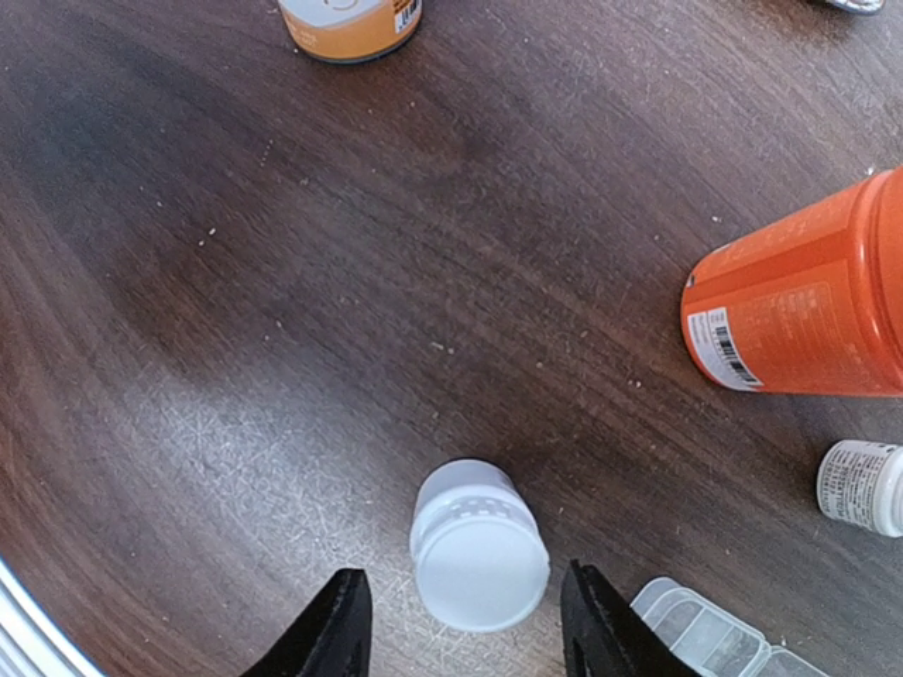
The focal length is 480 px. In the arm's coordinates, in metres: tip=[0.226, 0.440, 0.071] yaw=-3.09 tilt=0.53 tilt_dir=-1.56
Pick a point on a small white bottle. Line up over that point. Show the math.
Small white bottle: pixel (861, 473)
Spot straight below the gripper: (466, 591)
Error right in the image ≈ 0.148 m
Error up in the image ≈ 0.004 m
Image right, in the arm's axes = (cos(yaw), sin(yaw)) = (cos(-3.09), sin(-3.09)) = (-0.999, -0.052)
Image up, in the arm's axes = (-sin(yaw), cos(yaw)) = (0.052, -0.999)
Move = error right * image right + error up * image up = 0.148 * (-0.999, -0.052) + 0.004 * (0.052, -0.999) = (-0.148, -0.012) m
Target = tip + move = (0.226, 0.440) + (-0.148, -0.012) = (0.078, 0.428) m
Length of the move = sqrt((-0.148)^2 + (-0.012)^2) = 0.148 m
Already lined up (within 0.02 m)? 0.148 >= 0.02, so no
